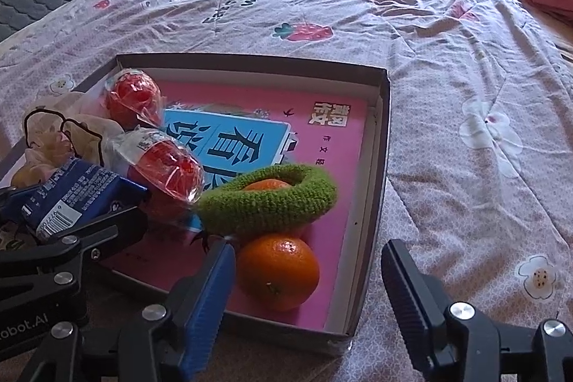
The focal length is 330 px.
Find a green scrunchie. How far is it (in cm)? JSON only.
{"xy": [228, 209], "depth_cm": 14.9}
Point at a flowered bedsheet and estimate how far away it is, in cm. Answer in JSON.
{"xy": [508, 199], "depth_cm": 20.3}
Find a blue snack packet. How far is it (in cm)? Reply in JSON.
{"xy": [79, 192], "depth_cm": 13.5}
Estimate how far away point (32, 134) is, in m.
0.184
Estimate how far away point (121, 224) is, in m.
0.133
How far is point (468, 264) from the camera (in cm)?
17.3
